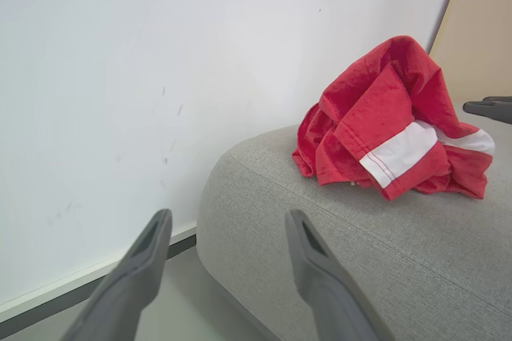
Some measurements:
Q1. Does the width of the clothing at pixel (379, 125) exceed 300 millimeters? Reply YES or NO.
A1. NO

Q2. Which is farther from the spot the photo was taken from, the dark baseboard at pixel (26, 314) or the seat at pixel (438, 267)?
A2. dark baseboard

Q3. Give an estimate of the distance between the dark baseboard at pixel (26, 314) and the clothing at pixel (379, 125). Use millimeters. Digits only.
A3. 616

